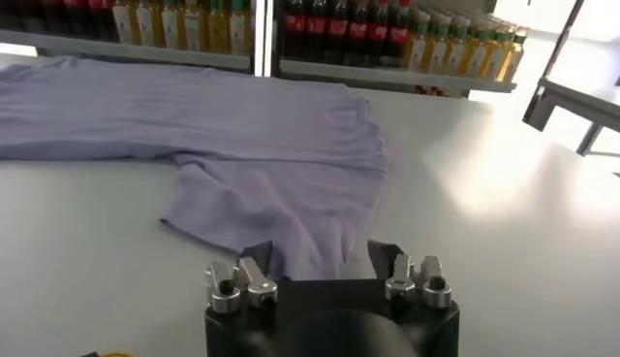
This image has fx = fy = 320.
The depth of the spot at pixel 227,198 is 260 millimetres.
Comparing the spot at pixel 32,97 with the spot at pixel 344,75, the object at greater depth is the spot at pixel 344,75.
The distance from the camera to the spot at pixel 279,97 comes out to 520 millimetres.
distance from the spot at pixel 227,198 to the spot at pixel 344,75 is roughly 965 millimetres
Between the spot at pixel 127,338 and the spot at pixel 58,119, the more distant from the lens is the spot at pixel 58,119.
